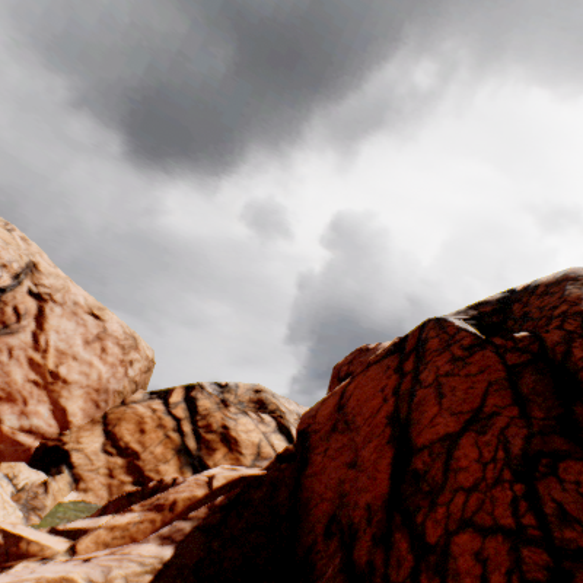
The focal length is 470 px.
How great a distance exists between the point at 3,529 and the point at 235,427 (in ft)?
79.7

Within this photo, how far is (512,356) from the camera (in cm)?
1214

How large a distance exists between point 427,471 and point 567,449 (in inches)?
111

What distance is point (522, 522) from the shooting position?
874 cm

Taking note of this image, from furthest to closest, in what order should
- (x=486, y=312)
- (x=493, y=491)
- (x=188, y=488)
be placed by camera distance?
1. (x=188, y=488)
2. (x=486, y=312)
3. (x=493, y=491)

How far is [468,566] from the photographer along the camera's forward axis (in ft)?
29.6

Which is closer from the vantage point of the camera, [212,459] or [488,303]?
[488,303]

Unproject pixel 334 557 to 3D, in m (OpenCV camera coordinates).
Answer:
(0.96, 6.53, 12.20)

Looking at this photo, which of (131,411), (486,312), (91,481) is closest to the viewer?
(486,312)

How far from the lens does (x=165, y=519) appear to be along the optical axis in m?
16.2

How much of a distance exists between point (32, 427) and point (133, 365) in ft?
33.8

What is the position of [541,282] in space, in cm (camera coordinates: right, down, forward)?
(751, -35, 1522)

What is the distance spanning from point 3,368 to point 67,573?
95.9ft

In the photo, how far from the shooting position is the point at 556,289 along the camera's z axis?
1411 cm

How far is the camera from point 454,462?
10710 mm

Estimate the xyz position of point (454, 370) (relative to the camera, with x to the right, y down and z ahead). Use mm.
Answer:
(4093, 2006, 12772)

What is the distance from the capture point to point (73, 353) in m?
38.4

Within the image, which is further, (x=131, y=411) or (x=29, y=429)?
(x=131, y=411)

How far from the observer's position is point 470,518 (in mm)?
9586

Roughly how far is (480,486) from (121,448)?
106 ft

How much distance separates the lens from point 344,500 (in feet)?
43.0

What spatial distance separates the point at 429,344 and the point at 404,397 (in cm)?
178

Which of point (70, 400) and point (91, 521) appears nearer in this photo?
point (91, 521)
